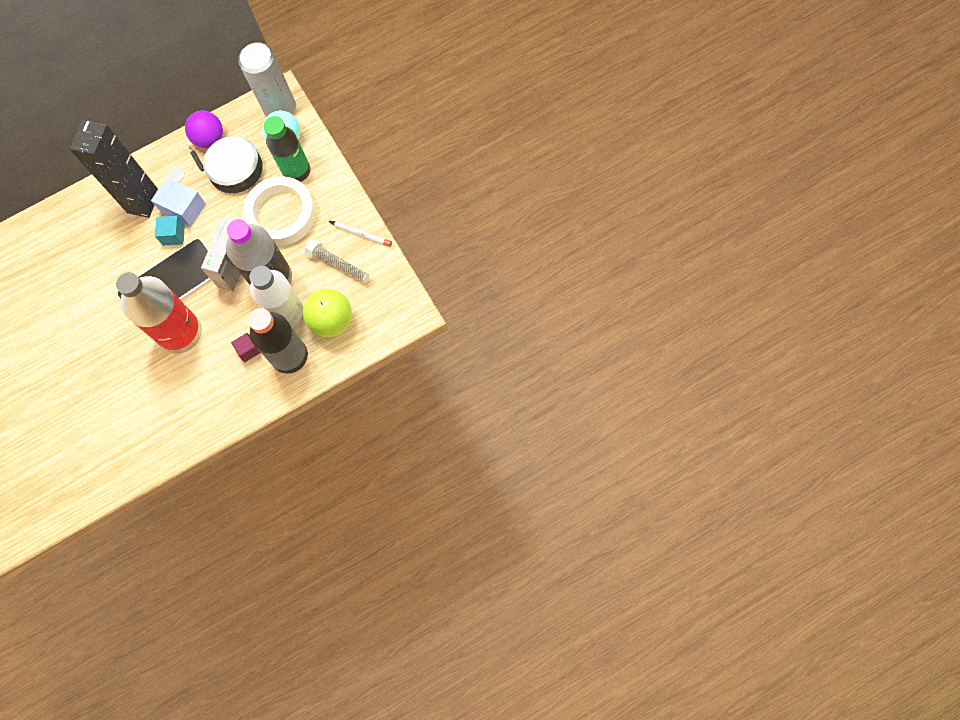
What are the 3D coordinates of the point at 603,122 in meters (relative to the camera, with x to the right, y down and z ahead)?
(0.291, -0.560, 2.261)

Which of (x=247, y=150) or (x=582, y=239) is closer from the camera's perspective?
(x=247, y=150)

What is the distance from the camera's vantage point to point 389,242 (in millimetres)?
1419

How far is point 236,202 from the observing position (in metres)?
1.472

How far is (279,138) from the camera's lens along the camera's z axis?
4.506 feet

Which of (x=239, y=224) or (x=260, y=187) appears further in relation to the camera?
(x=260, y=187)

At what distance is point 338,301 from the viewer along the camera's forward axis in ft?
4.403

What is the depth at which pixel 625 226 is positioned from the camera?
2170 mm

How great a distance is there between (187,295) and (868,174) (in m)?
1.542

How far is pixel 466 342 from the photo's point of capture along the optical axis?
2.109 metres

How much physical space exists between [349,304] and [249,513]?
2.724 ft

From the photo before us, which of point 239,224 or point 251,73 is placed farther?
point 251,73

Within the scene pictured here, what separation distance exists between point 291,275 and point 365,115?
39.78 inches

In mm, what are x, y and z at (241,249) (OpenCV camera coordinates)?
(-322, -149, 1294)

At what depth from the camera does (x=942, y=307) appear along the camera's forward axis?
2.052 metres

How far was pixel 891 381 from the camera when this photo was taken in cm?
200.9

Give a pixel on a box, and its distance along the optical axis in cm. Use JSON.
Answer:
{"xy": [114, 167], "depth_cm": 135.2}

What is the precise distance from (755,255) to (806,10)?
668mm
